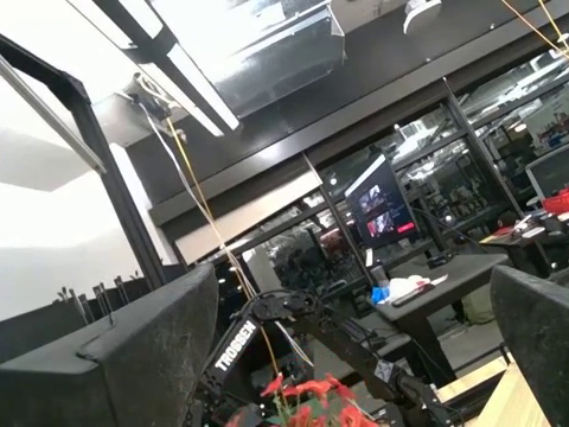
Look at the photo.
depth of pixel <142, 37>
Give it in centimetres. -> ~169 centimetres.
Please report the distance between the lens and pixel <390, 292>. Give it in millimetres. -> ~1461 millimetres.
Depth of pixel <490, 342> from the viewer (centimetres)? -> ~294 centimetres.
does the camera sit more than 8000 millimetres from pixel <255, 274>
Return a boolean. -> False
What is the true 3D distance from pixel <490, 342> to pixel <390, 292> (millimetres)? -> ~2074 millimetres.
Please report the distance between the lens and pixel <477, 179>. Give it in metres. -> ~3.41 metres.
